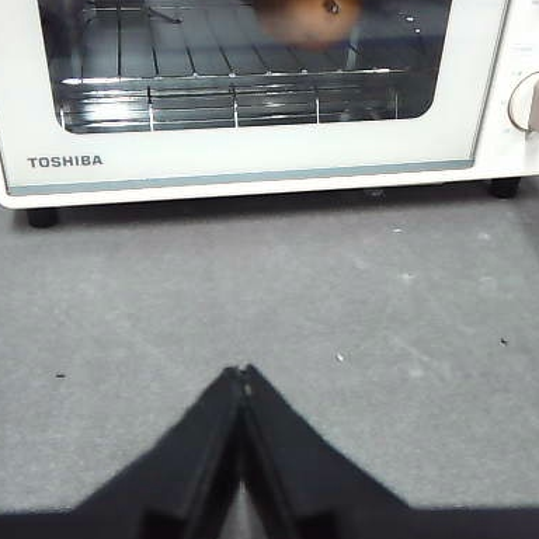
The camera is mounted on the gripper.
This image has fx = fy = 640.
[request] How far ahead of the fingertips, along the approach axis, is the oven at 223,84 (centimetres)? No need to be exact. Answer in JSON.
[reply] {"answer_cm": 27}
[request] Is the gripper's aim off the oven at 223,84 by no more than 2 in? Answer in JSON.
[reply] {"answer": true}
